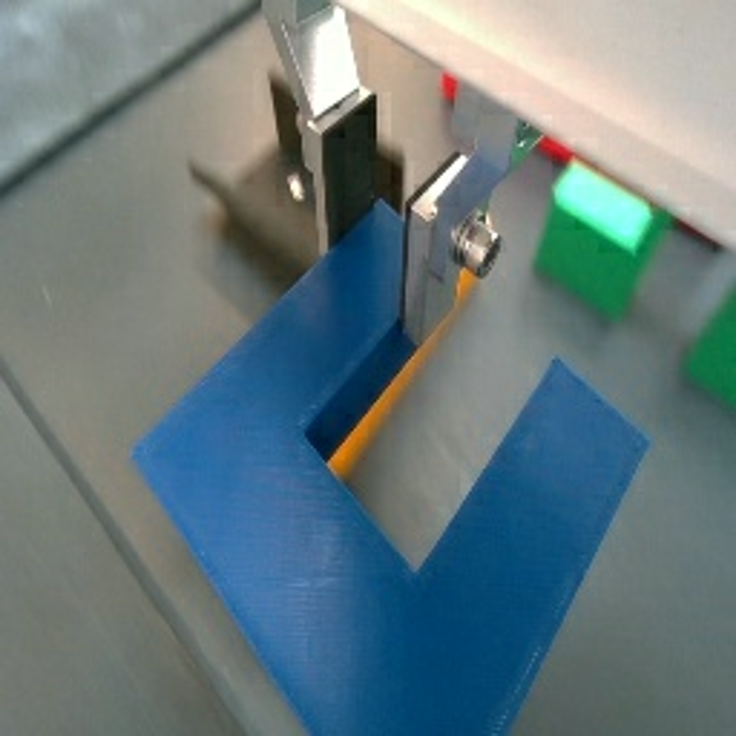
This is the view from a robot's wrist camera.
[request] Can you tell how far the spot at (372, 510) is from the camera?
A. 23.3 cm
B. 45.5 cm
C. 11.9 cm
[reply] A
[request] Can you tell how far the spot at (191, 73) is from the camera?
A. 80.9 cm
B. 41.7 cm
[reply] B
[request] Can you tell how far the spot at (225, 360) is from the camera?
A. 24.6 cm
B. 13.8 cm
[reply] B
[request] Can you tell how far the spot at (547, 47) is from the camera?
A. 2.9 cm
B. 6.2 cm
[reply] B
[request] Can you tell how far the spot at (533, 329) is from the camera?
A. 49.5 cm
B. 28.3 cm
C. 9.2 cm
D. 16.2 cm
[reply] B
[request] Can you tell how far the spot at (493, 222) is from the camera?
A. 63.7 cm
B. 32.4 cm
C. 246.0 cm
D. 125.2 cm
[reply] B
